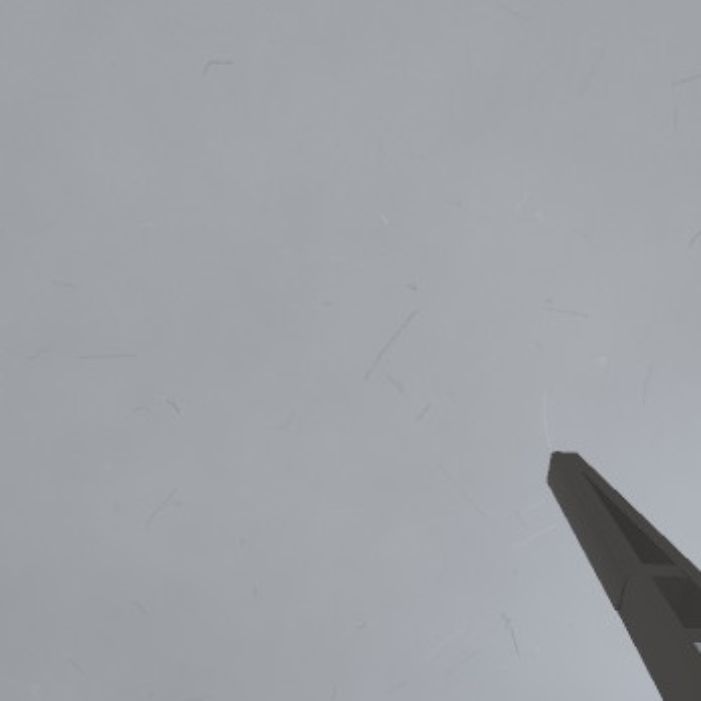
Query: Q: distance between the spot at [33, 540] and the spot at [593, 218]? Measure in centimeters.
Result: Around 15.8cm.
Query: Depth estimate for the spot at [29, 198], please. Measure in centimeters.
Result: Somewhere near 16.7cm.
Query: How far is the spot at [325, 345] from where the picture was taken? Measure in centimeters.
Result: I'd estimate 18.6cm.
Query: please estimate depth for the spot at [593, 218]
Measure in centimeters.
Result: Roughly 18.0cm from the viewpoint.
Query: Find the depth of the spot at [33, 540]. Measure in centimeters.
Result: It's roughly 19.9cm from the lens.
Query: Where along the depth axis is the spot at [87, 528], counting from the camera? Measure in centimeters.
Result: Roughly 19.9cm.
